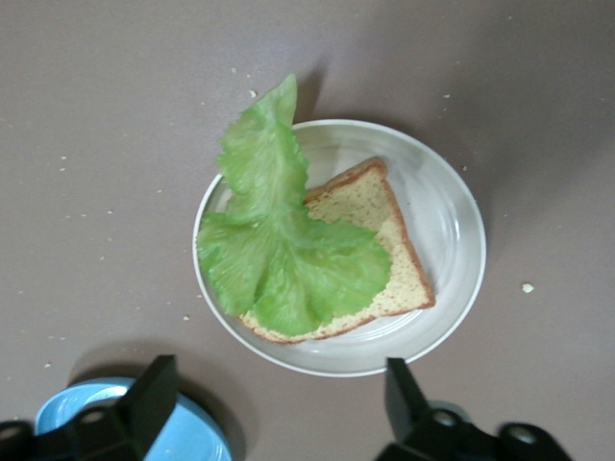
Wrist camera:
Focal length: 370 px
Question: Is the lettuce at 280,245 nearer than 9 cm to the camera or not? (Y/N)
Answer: N

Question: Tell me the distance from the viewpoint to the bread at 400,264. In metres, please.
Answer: about 0.257 m

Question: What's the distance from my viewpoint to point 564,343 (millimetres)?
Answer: about 295 mm

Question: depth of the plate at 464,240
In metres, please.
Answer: about 0.250 m

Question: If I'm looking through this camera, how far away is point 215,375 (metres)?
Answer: about 0.351 m

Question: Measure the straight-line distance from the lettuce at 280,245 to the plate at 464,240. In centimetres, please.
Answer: about 12.7 cm

